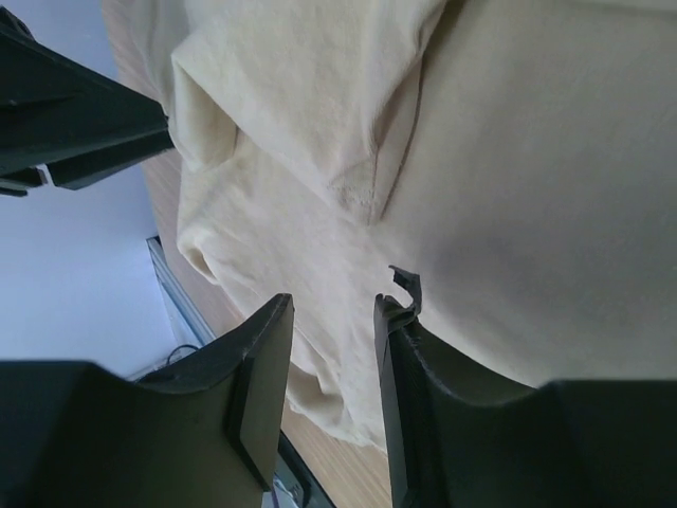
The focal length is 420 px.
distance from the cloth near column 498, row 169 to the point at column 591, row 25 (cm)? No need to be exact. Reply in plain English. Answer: About 4 centimeters.
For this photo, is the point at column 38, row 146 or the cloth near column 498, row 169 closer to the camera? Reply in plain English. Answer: Going with the cloth near column 498, row 169.
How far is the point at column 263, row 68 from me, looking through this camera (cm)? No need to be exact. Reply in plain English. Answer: The depth is 13 centimeters.
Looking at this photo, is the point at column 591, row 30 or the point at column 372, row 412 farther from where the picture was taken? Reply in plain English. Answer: The point at column 372, row 412 is more distant.
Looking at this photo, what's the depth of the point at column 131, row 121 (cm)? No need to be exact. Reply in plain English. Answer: It's about 19 centimeters away.
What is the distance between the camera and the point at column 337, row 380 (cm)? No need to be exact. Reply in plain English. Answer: Roughly 23 centimeters from the viewpoint.
